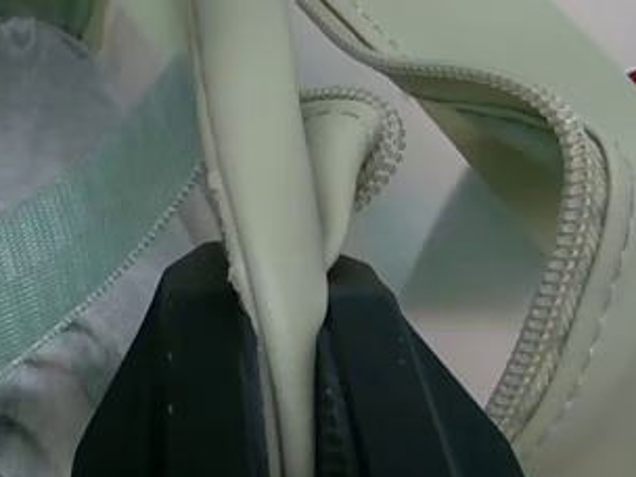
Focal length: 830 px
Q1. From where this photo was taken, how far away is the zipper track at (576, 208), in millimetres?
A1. 89 mm.

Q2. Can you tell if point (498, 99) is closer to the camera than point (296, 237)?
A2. No.

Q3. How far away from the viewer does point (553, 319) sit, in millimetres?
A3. 87 mm.

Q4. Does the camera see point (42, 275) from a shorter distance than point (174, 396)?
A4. No.

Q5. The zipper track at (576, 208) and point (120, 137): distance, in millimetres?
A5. 55 mm.

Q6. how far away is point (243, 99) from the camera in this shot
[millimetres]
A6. 84 mm.

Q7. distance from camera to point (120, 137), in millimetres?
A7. 105 mm.

